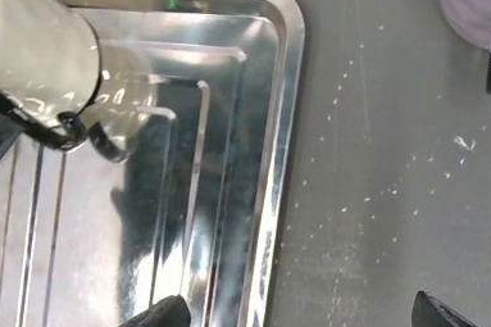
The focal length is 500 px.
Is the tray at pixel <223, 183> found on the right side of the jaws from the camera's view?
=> No
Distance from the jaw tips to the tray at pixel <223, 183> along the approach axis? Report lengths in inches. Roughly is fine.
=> Approx. 6 inches
